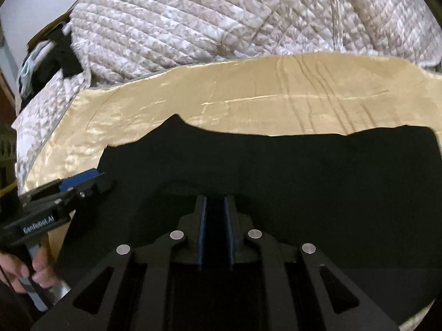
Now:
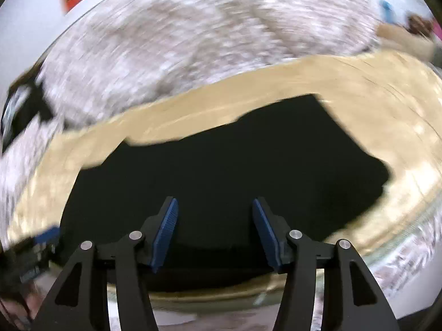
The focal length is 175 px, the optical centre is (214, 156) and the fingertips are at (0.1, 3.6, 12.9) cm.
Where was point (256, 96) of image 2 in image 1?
[355, 93]
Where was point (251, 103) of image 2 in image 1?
[351, 102]
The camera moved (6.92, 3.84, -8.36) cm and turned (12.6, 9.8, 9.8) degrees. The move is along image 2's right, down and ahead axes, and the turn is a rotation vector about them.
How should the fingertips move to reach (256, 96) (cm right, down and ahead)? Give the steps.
In image 1: (355, 93)
Lens distortion: too large to triangulate
Depth by eye ≈ 30.8 cm
Right of the camera ≈ 7.9 cm
Down from the camera ≈ -11.4 cm
Offset = (right, down, depth) - fingertips = (7.9, -11.4, 30.8) - (0.1, 3.6, 12.9) = (7.8, -15.0, 17.9) cm
If I closed now, would that point be between the fingertips? no
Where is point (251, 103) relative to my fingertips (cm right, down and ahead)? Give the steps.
In image 1: (351, 102)
Lens distortion: too large to triangulate
Depth by eye ≈ 29.4 cm
Right of the camera ≈ 6.5 cm
Down from the camera ≈ -9.4 cm
Offset = (right, down, depth) - fingertips = (6.5, -9.4, 29.4) - (0.1, 3.6, 12.9) = (6.4, -13.0, 16.5) cm
If I closed now, would that point be between the fingertips? no
